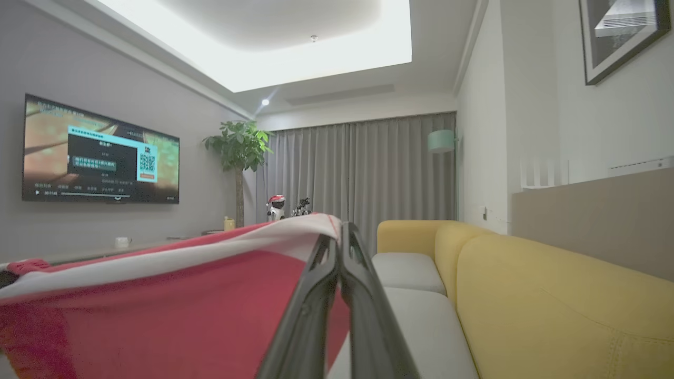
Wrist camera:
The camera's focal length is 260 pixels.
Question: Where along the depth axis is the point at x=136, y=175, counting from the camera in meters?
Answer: Roughly 2.33m

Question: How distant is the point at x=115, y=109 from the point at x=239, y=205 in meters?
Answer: Roughly 1.70m

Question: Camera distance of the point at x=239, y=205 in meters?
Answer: Roughly 3.59m

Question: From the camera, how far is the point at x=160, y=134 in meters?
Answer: Roughly 2.57m

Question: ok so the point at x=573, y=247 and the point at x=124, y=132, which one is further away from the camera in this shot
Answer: The point at x=124, y=132

